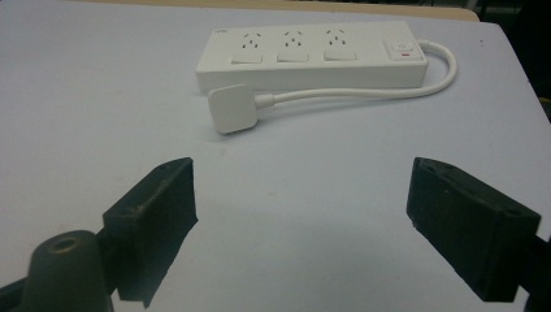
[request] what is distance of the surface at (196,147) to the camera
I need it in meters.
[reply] 0.233 meters
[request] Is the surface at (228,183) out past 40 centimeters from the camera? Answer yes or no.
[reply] no
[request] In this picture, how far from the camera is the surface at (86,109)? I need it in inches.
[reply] 11.0 inches
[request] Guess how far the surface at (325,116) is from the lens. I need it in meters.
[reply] 0.247 meters
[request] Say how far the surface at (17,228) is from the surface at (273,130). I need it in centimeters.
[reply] 19.6 centimeters
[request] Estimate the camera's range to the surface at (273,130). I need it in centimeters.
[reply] 24.0 centimeters
